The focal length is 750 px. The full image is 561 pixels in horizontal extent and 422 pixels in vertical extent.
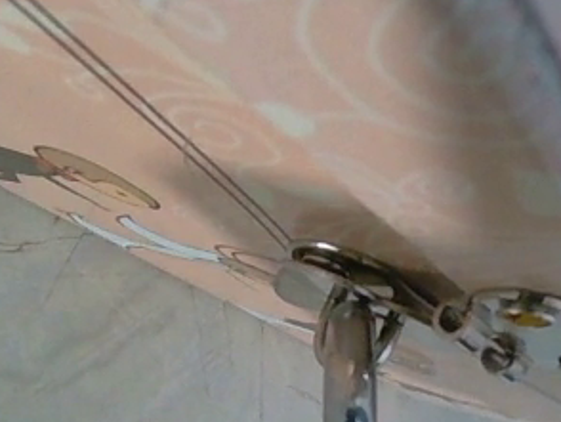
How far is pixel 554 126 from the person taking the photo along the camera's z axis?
4.0cm

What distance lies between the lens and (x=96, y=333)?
119mm

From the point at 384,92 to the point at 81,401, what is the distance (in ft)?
0.301

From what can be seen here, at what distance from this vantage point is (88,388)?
4.65 inches

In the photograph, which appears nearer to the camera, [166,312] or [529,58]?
[529,58]

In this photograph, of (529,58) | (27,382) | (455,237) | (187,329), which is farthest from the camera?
(187,329)

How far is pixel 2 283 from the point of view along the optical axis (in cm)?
10.8

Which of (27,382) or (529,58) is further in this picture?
(27,382)

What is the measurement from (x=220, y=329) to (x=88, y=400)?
0.028 m

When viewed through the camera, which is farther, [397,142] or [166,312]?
[166,312]

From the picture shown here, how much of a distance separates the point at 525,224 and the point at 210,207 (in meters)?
0.032

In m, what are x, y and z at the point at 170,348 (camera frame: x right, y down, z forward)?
(-0.019, 0.024, 0.130)

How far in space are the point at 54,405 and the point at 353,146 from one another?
0.083 m

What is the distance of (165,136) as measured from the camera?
0.058m

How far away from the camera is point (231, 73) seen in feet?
0.147

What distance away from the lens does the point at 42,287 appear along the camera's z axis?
112mm

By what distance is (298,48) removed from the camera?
4.0 centimetres

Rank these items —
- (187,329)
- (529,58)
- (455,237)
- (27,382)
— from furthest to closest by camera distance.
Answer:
(187,329) > (27,382) > (455,237) > (529,58)

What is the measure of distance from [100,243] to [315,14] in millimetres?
88

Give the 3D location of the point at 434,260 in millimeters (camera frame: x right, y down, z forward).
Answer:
(13, 4, 64)

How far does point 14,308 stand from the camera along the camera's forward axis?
109 mm

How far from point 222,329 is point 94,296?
0.028 meters

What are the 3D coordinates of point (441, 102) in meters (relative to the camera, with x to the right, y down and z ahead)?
(0.009, -0.006, 0.040)
